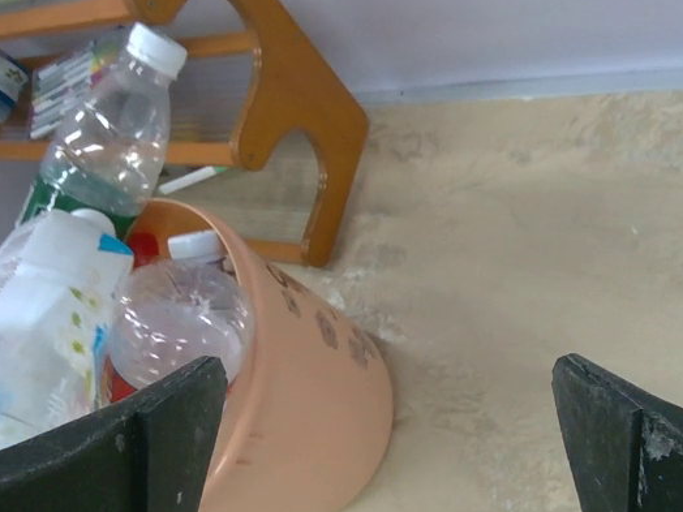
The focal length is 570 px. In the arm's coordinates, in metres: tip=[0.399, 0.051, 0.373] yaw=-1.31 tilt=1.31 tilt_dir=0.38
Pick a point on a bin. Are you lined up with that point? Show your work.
Bin: at (304, 433)
Spot straight below the gripper: (579, 476)
Offset right in the image ≈ -0.148 m
Offset up in the image ≈ 0.020 m
Image right, in the arm's axes = (cos(yaw), sin(yaw)) = (cos(-1.31), sin(-1.31)) = (0.258, -0.966)
Image up, in the arm's axes = (-sin(yaw), cos(yaw)) = (0.966, 0.258)
Move = offset right × image right + offset up × image up = -0.148 × (0.258, -0.966) + 0.020 × (0.966, 0.258) = (-0.019, 0.148) m
Target = tip + move = (0.399, 0.051) + (-0.019, 0.148) = (0.380, 0.199) m
Length of the move = √((-0.019)² + 0.148²) = 0.149 m
Lined up (within 0.02 m)? 0.149 ≥ 0.02, so no
